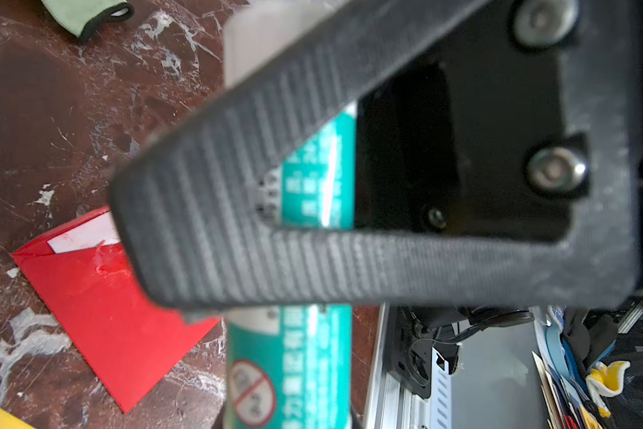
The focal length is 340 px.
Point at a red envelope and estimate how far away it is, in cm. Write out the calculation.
Location: (134, 339)
Endpoints: (42, 234), (172, 367)
Apparent span = √((172 - 42)² + (367 - 234)²) = 186 px
Physical span ≈ 11.4 cm
Distance from the camera = focal length · physical span / apparent span = 340 · 11.4 / 186 = 20.8 cm
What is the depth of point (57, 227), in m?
0.218
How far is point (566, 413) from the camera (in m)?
0.534
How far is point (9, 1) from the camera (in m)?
0.262
